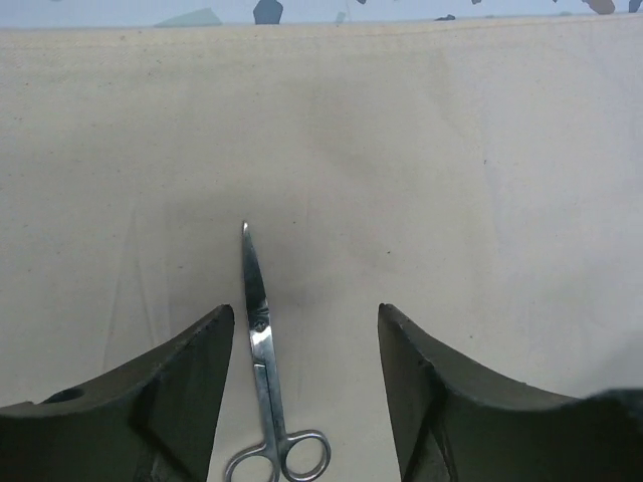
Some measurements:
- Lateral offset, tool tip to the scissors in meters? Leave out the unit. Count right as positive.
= -0.016
